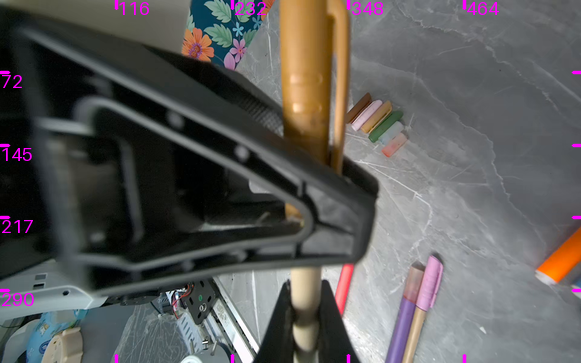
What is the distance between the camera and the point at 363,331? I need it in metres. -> 0.270
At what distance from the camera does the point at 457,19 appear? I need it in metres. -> 0.314
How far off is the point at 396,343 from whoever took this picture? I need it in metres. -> 0.240
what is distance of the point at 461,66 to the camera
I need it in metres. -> 0.295
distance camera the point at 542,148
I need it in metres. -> 0.233
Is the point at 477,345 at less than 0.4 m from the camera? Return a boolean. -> true
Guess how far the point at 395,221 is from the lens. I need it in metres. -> 0.285
